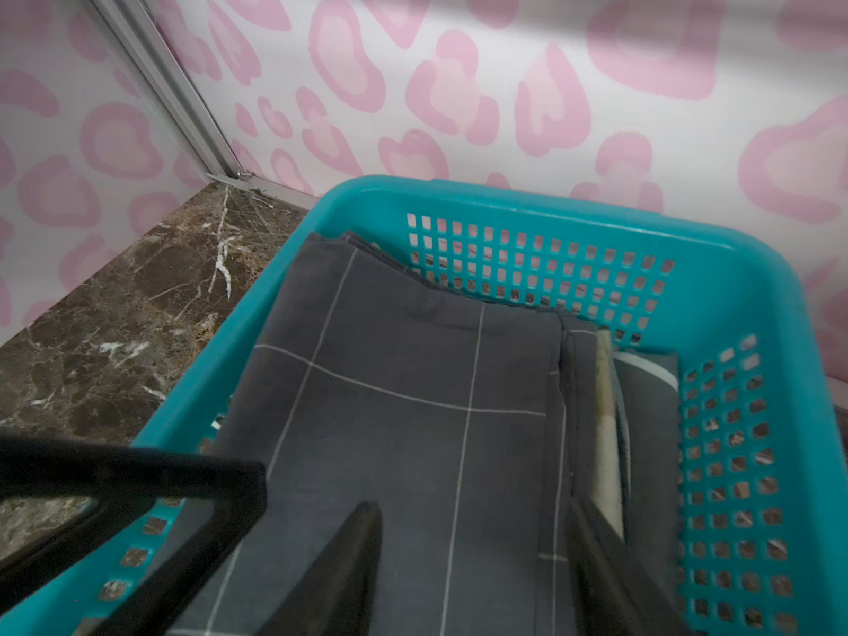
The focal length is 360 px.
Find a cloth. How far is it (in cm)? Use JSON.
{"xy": [414, 398], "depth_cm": 18.6}
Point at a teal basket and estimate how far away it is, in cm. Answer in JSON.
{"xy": [686, 288], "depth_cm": 20.6}
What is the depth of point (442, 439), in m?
0.177
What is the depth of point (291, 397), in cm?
16.3
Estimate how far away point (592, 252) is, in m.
0.215
